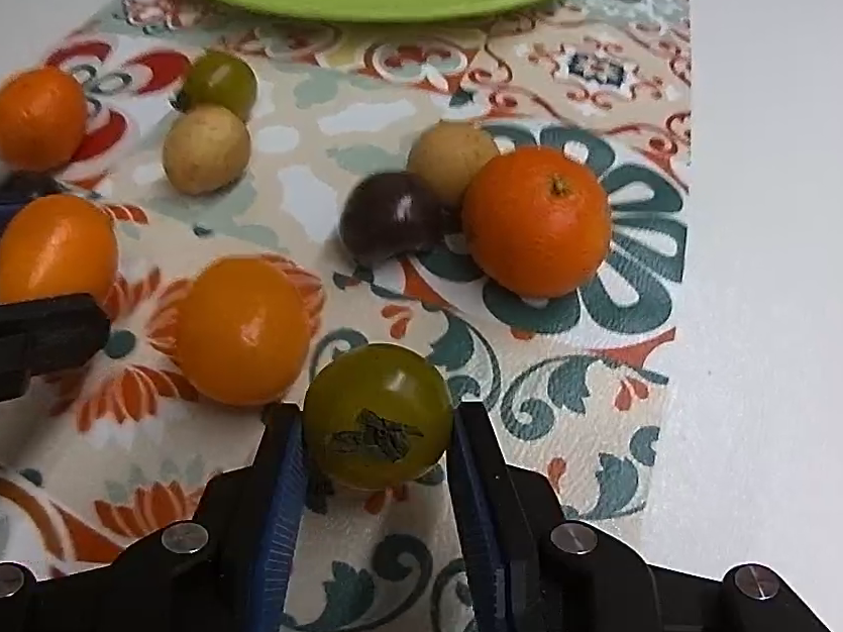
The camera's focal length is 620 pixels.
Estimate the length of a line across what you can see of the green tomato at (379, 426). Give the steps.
Real span ≈ 2.7 cm
Edge pixels: (358, 347), (396, 485)
Apparent span = √((396 − 358)² + (485 − 347)²) = 143 px
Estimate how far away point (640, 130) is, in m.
0.216
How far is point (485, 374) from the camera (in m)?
0.153
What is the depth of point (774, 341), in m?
0.157
